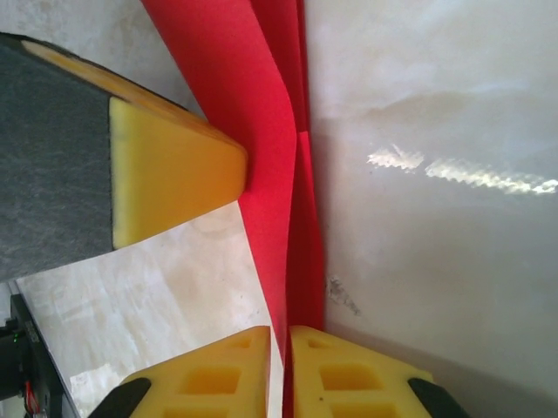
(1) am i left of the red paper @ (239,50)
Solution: no
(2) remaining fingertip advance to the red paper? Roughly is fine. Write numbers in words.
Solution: four centimetres
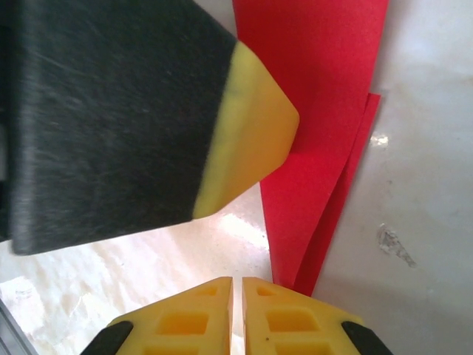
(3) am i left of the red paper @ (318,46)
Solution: yes
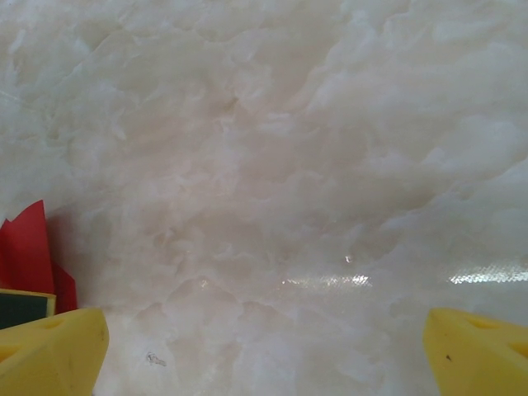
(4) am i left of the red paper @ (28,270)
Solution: no
